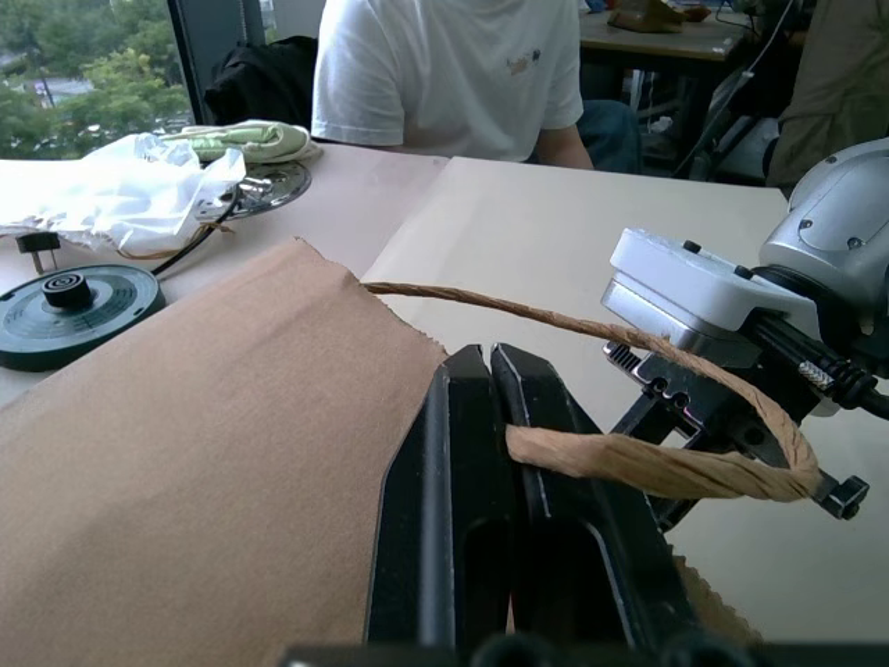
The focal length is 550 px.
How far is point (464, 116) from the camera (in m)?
0.816
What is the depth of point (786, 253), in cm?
19.5
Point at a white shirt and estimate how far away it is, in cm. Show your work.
Location: (434, 77)
Edges: (316, 80), (578, 80)
Apparent size = 578 - 316 = 262 px
True size: about 40.3 cm
Distance from the camera = focal length * true size / apparent size = 550 * 40.3 / 262 = 84.6 cm
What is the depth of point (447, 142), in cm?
84.8
